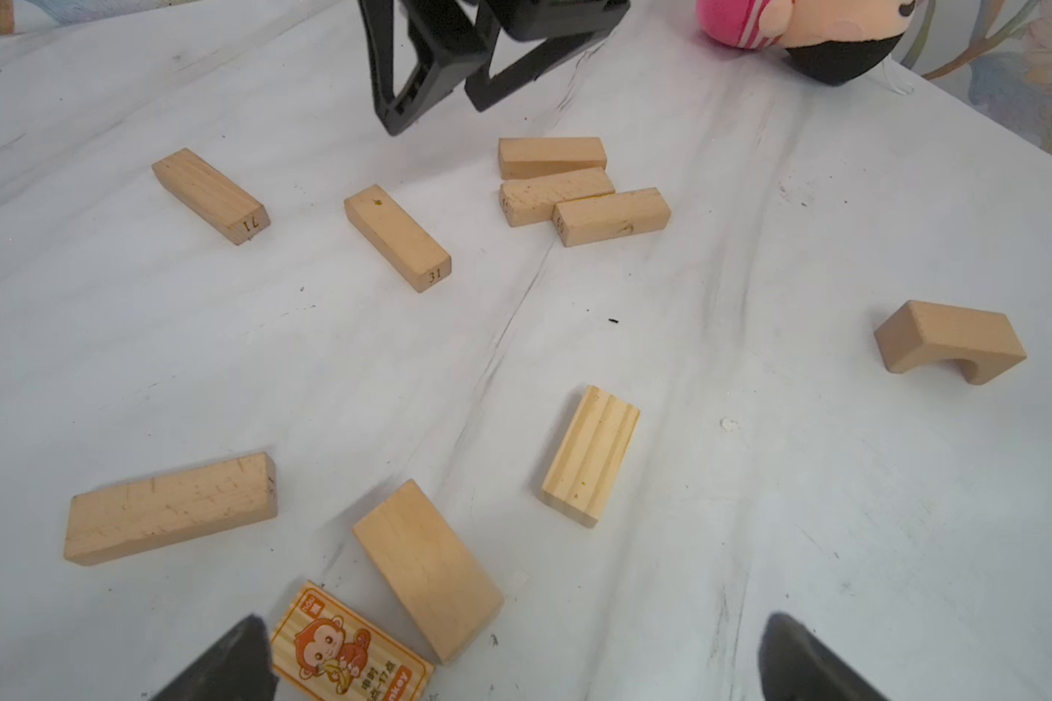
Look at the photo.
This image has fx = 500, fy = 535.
(1) If a cloth were dragged sideways across the view toward the left, which would be the final one it met, the orange-print block @ (334, 656) or the plain block @ (147, 514)?
Solution: The plain block
(2) If a line-scan sensor read this frame column by column starting from the right edge, which would it capture first, the plain block @ (147, 514) or the orange-print block @ (334, 656)?
Solution: The orange-print block
